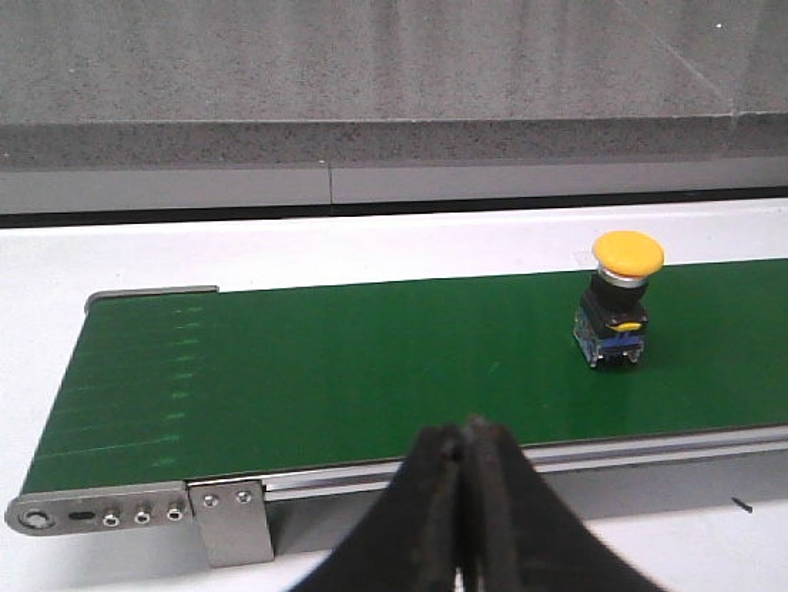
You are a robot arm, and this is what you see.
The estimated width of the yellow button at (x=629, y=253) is 36 mm.
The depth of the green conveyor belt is 383 mm.
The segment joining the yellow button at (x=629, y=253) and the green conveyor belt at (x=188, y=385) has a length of 249 mm.
